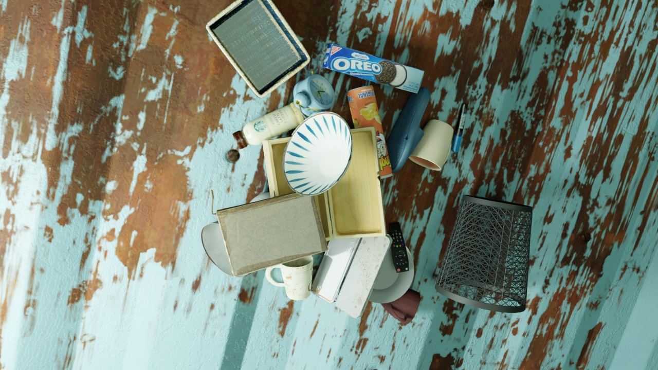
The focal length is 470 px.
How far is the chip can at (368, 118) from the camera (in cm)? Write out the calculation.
Edges: (360, 86), (381, 178)
Actual size parallel to the image plane ≈ 21.7 cm
Apparent size = √((381 - 360)² + (178 - 86)²) = 94 px
Depth = focal length × actual size / apparent size = 470 × 21.7 / 94 = 108.5 cm
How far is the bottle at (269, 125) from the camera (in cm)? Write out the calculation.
Edges: (236, 141), (301, 111)
Actual size parallel to the image plane ≈ 16.0 cm
Apparent size = √((301 - 236)² + (141 - 111)²) = 72 px
Depth = focal length × actual size / apparent size = 470 × 16.0 / 72 = 104.4 cm
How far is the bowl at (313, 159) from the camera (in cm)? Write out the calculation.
Edges: (317, 113), (317, 194)
Actual size parallel to the image plane ≈ 16.7 cm
Apparent size = 194 - 113 = 81 px
Depth = focal length × actual size / apparent size = 470 × 16.7 / 81 = 96.9 cm
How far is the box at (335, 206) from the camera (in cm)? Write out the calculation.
Edges: (270, 193), (380, 181)
Actual size parallel to the image plane ≈ 25.0 cm
Apparent size = √((380 - 270)² + (193 - 181)²) = 111 px
Depth = focal length × actual size / apparent size = 470 × 25.0 / 111 = 105.9 cm
